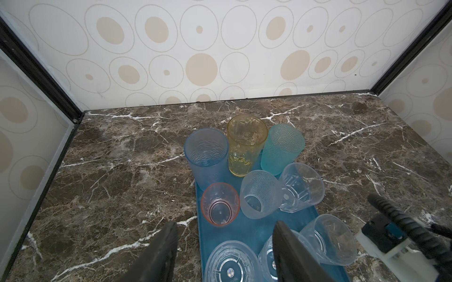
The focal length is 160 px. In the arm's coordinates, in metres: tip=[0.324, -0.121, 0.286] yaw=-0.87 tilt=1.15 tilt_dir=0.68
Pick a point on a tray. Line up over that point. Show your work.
Tray: pixel (252, 231)
Where the gripper would land: (215, 262)
Offset right in the picture ≈ 0.079 m
Offset up in the picture ≈ 0.054 m
Picture right, in the arm's axes = (cos(yaw), sin(yaw)) = (cos(-0.87), sin(-0.87)) = (0.645, -0.764)
Picture up, in the arm's axes = (-sin(yaw), cos(yaw)) = (0.764, 0.645)
Move = offset right × picture right + offset up × picture up = 0.079 × (0.645, -0.764) + 0.054 × (0.764, 0.645) = (0.092, -0.026) m
Goal = tip + move = (0.324, -0.121) + (0.092, -0.026) = (0.416, -0.147) m
Distance to move = √(0.092² + (-0.026)²) = 0.096 m
Lined up already (within 0.02 m)? 0.096 ≥ 0.02, so no
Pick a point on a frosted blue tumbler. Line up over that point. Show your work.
Frosted blue tumbler: pixel (289, 137)
Where the gripper would land: (215, 262)
Offset right in the picture ≈ 0.167 m
Offset up in the picture ≈ 0.219 m
Picture right, in the arm's axes = (cos(yaw), sin(yaw)) = (cos(-0.87), sin(-0.87)) = (0.645, -0.764)
Picture up, in the arm's axes = (-sin(yaw), cos(yaw)) = (0.764, 0.645)
Move = offset right × picture right + offset up × picture up = 0.167 × (0.645, -0.764) + 0.219 × (0.764, 0.645) = (0.275, 0.014) m
Goal = tip + move = (0.324, -0.121) + (0.275, 0.014) = (0.599, -0.107) m
Distance to move = √(0.275² + 0.014²) = 0.275 m
Lined up already (within 0.02 m)? 0.275 ≥ 0.02, so no
